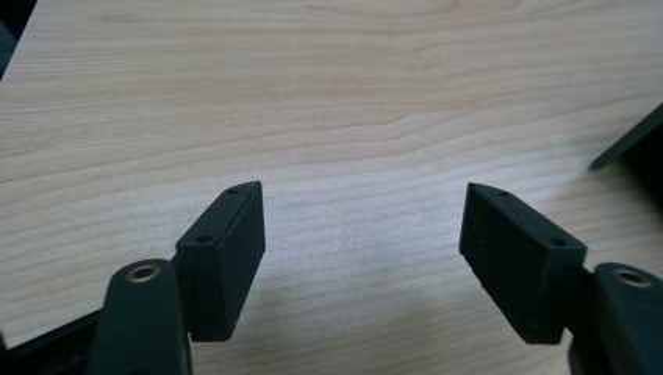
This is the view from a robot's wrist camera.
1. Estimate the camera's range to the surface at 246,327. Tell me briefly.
The camera is 113mm from the surface at 246,327.
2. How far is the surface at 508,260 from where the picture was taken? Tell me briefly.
Depth: 74mm.
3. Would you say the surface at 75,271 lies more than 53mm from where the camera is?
yes
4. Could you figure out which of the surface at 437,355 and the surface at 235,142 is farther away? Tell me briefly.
The surface at 235,142 is farther.
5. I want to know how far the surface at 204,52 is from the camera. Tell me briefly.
I'd estimate 179mm.
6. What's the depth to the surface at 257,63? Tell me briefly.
Its depth is about 177mm.
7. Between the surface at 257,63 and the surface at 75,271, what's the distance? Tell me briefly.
About 123mm.
